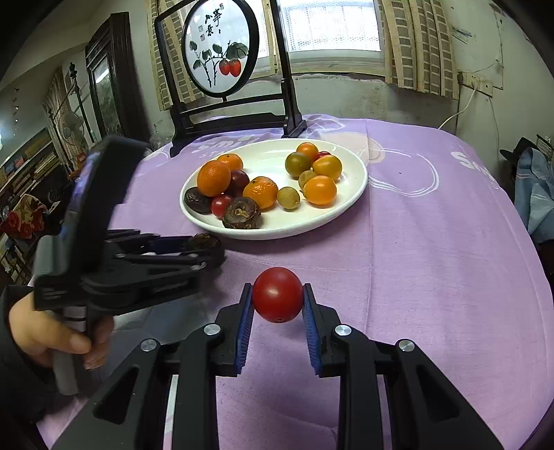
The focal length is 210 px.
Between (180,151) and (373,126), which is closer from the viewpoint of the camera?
(373,126)

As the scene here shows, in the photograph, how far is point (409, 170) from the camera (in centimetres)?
28.1

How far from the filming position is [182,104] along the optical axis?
1.659 feet

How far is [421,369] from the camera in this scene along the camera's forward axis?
0.051 metres

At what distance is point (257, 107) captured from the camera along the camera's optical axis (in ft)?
3.372

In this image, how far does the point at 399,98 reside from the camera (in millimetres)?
728

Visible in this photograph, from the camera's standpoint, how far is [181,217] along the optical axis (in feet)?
0.943

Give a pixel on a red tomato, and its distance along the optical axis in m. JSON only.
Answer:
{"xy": [277, 294], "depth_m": 0.101}

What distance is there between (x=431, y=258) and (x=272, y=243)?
0.168 metres

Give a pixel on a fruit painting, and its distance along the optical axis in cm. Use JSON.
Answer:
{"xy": [222, 59], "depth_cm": 35.5}

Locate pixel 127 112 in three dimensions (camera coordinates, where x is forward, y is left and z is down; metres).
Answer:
(1.070, 1.093, -0.898)

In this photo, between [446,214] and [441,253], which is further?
[446,214]

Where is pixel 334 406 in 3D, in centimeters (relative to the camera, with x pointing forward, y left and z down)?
(10.6, -3.9, 11.6)

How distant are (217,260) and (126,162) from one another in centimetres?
13.8

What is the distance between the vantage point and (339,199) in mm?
250

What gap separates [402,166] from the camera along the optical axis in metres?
0.290

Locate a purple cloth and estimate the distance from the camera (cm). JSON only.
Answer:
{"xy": [433, 242], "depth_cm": 18.3}

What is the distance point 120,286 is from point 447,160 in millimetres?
477

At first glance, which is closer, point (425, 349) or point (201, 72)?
point (425, 349)

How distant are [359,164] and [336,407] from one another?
10.93 inches
